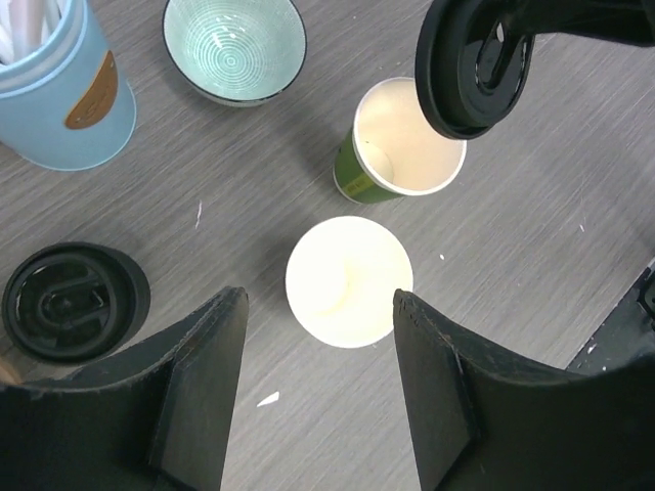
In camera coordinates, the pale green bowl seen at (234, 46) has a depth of 0.360 m.
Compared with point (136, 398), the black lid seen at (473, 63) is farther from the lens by 0.157 m.
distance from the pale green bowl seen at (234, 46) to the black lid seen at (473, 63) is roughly 0.230 m
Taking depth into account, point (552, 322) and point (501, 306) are 0.067 m apart.
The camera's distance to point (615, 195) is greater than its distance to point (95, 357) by 0.194 m.
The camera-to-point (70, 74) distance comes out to 0.223 m.
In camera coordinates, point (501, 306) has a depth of 0.425 m.
